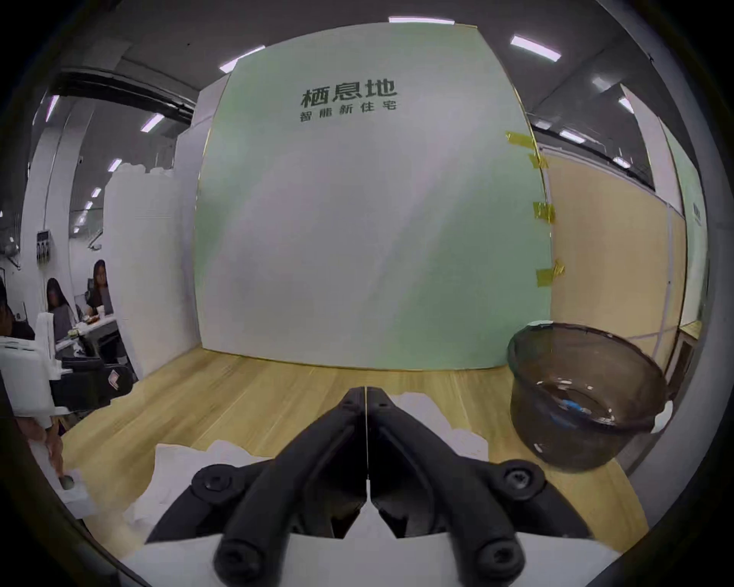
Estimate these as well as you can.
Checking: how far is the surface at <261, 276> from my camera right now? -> It's 58.3 cm away.
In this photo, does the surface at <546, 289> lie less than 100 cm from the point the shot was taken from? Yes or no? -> Yes
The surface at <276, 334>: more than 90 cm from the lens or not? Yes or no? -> No
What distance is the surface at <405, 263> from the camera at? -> I'd estimate 52.5 cm.
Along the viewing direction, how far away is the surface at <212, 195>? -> Approximately 57.9 cm.
